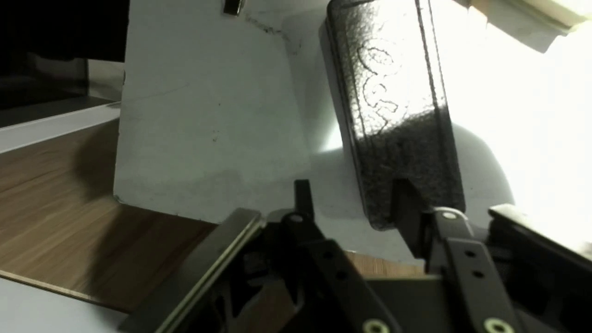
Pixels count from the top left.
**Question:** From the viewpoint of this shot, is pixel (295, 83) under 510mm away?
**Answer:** yes

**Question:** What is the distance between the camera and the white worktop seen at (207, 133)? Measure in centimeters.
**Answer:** It's roughly 23cm from the lens.

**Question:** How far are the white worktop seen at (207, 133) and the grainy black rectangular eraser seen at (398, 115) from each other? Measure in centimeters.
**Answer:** I get 12cm.

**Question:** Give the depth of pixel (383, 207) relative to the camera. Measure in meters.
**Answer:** Maybe 0.20m.

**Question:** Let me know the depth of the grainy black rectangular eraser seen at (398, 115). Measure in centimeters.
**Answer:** That's 19cm.

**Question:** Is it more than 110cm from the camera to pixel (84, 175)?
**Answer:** no

